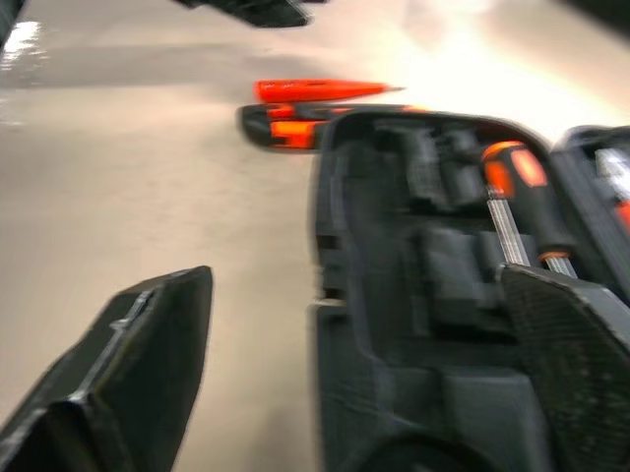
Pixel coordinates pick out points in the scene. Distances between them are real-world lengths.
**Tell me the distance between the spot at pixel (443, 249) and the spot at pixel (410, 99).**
approx. 0.151 metres

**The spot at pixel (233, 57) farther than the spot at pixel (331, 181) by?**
approx. 0.111 metres

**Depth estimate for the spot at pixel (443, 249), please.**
approx. 0.181 metres

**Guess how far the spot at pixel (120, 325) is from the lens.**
approx. 0.065 metres

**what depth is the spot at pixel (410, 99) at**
approx. 0.287 metres

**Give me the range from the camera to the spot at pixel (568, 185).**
approx. 0.204 metres

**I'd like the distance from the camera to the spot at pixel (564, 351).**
approx. 0.072 metres

